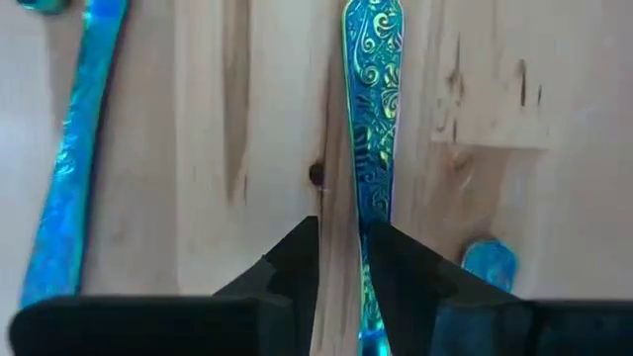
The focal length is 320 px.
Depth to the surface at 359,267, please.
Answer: 11.5 cm.
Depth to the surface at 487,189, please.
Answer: 11.0 cm.
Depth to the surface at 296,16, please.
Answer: 10.3 cm.
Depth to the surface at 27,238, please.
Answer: 11.6 cm.
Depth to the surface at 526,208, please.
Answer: 11.1 cm.
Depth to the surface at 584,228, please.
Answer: 11.1 cm.
